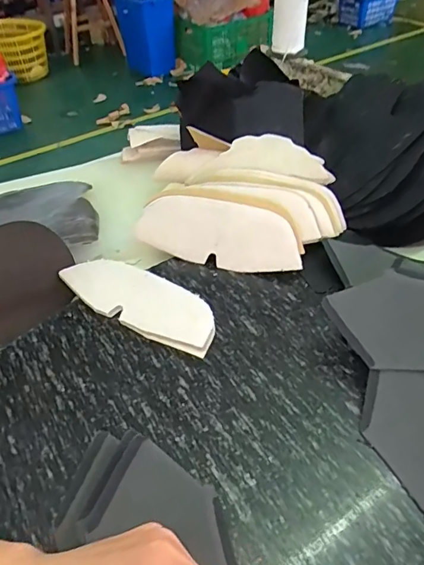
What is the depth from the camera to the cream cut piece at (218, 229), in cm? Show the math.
Edges: (138, 220), (300, 254)
True size parallel to the image plane ≈ 16.3 cm
Size in pixels = √((300 - 138)² + (254 - 220)²) = 166 px
Focal length ≈ 450 px
Depth = focal length × true size / size in pixels = 450 × 16.3 / 166 = 44.2 cm
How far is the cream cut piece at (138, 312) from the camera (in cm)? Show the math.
Edges: (63, 269), (211, 343)
True size parallel to the image plane ≈ 15.1 cm
Size in pixels = √((211 - 63)² + (343 - 269)²) = 165 px
Depth = focal length × true size / size in pixels = 450 × 15.1 / 165 = 41.2 cm
